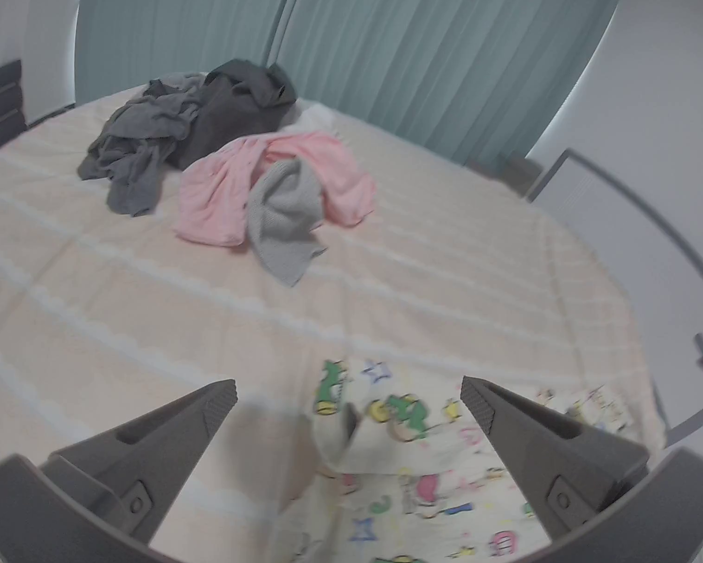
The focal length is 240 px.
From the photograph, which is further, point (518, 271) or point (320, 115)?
point (518, 271)

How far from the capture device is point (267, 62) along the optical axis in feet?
3.145

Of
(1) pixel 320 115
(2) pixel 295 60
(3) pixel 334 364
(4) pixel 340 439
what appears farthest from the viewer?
(2) pixel 295 60

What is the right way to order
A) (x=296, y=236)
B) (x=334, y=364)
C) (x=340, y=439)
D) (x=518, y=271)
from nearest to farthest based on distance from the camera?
(x=340, y=439) → (x=334, y=364) → (x=296, y=236) → (x=518, y=271)

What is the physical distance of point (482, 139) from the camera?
1.326 m

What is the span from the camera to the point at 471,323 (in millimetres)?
313

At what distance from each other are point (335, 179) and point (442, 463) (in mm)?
318

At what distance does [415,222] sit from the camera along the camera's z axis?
0.454 meters

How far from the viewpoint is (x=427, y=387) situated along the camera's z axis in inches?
8.30

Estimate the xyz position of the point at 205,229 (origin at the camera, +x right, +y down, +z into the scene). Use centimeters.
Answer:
(-15.3, -5.2, 22.4)

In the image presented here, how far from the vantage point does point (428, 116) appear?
47.05 inches

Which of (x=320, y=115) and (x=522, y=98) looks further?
(x=522, y=98)

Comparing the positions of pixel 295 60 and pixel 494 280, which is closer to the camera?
pixel 494 280

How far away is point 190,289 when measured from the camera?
0.197 m

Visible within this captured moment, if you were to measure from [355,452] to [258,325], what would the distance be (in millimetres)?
130

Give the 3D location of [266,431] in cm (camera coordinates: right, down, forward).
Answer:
(-6.0, 10.8, 15.2)

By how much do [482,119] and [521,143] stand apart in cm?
37.1

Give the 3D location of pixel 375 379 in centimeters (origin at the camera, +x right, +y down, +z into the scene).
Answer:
(2.0, 8.2, 19.3)

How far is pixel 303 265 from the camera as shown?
10.55 inches

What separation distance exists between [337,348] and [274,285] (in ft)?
0.294

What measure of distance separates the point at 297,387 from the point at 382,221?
307mm

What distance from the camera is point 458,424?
184 mm

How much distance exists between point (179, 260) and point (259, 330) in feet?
0.369
